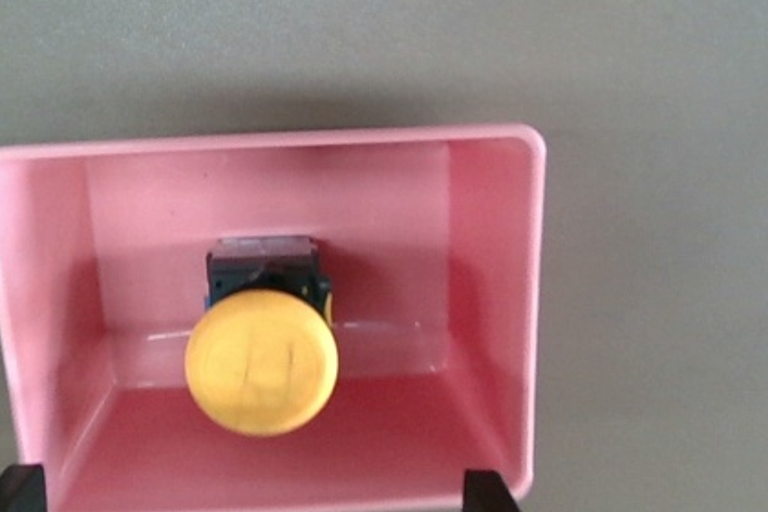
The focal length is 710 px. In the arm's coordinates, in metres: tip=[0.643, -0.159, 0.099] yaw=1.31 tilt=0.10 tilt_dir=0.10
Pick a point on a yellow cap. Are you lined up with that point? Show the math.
Yellow cap: pixel (260, 353)
Spot straight below the gripper: (263, 441)
Gap right in the picture ≈ 0.001 m
Gap up in the picture ≈ 0.025 m
Picture right, in the arm's axes = (cos(yaw), sin(yaw)) = (cos(1.31), sin(1.31)) = (0.258, 0.966)
Picture up, in the arm's axes = (-sin(yaw), cos(yaw)) = (-0.966, 0.258)
Move = gap right * picture right + gap up * picture up = 0.001 * (0.258, 0.966) + 0.025 * (-0.966, 0.258) = (-0.024, 0.007) m
New position = tip + move = (0.643, -0.159) + (-0.024, 0.007) = (0.619, -0.152) m
Distance to move = sqrt((-0.024)^2 + 0.007^2) = 0.025 m
Lined up (within 0.02 m)? 0.025 >= 0.02, so no
